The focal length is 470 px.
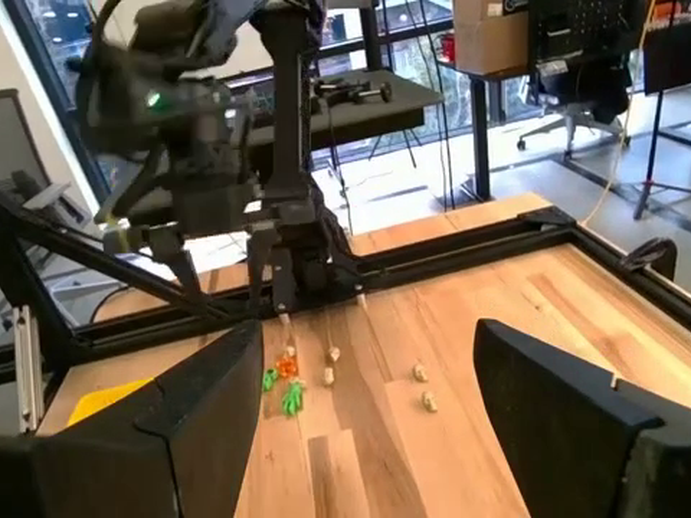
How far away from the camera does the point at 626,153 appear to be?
3023 millimetres

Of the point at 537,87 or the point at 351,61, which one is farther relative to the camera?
the point at 351,61

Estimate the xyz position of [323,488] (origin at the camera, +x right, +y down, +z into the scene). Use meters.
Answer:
(-0.020, 0.200, 0.405)

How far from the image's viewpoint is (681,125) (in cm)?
318.1

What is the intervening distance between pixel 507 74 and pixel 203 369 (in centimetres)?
239.4

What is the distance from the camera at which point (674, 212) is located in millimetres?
2348

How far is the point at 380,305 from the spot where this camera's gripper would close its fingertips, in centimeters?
51.8

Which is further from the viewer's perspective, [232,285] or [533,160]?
[533,160]

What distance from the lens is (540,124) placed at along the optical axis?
3.517 m

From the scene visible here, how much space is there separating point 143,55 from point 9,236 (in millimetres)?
341

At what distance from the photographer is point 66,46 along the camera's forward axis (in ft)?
9.793

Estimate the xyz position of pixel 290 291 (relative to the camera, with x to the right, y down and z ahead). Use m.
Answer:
(-0.075, 0.044, 0.629)

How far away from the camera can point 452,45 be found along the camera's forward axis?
248.1 cm

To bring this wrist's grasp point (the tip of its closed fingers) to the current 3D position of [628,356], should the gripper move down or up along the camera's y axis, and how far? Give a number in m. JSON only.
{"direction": "down", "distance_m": 0.079}

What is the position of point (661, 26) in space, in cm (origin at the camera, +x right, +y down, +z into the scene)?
(148.2, -109.3, 221.4)

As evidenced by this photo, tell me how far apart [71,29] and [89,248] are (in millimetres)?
3164

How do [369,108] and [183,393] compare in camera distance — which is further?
[369,108]

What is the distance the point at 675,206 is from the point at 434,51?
1.690 metres

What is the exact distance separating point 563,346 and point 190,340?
463 millimetres

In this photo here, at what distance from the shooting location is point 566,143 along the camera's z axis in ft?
10.881

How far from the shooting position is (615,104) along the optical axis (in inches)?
91.33

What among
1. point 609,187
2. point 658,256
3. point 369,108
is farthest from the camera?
point 609,187

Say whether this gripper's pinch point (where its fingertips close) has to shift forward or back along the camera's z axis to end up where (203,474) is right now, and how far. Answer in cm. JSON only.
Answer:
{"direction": "back", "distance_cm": 4.1}

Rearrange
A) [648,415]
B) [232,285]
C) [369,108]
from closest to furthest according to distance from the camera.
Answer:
[648,415]
[232,285]
[369,108]

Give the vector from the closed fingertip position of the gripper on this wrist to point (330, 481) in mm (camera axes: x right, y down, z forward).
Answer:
(-21, 178, 302)

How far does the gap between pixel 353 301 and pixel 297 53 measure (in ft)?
1.053

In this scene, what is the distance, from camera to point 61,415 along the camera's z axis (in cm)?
54.1
